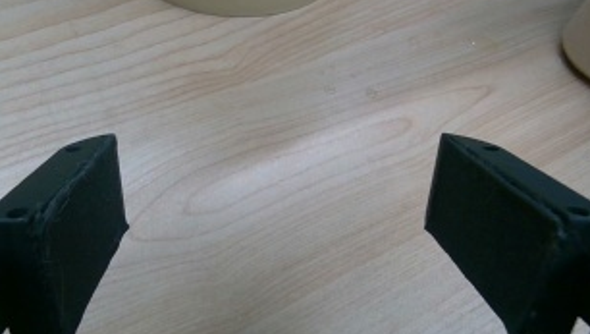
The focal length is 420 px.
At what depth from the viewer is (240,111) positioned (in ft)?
0.58

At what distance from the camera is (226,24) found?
201 mm

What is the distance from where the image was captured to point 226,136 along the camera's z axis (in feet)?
0.56

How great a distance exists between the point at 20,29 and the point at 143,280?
13.2 centimetres

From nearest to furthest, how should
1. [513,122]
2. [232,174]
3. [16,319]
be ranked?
[16,319], [232,174], [513,122]

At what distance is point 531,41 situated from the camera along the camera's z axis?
230 mm

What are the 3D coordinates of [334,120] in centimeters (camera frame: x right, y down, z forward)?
(1.6, -2.0, 18.4)

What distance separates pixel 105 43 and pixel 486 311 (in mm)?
191

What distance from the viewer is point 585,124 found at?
207 millimetres

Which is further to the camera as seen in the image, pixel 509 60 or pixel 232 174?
pixel 509 60

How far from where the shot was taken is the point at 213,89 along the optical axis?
0.592 feet

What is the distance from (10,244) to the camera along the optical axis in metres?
0.06

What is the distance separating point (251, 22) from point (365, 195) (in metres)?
0.10

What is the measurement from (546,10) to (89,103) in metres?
0.24

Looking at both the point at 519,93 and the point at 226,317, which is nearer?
the point at 226,317

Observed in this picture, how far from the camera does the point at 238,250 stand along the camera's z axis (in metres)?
0.15

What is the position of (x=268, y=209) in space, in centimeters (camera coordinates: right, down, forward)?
(-1.0, 1.6, 15.9)

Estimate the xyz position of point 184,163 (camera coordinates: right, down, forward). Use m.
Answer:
(-0.044, -0.002, 0.161)

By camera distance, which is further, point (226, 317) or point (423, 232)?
point (423, 232)

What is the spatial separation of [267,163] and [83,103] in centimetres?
8.0

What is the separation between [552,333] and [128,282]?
119mm

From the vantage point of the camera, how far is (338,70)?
7.81 inches

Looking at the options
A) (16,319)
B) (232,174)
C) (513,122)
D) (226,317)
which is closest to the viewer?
(16,319)
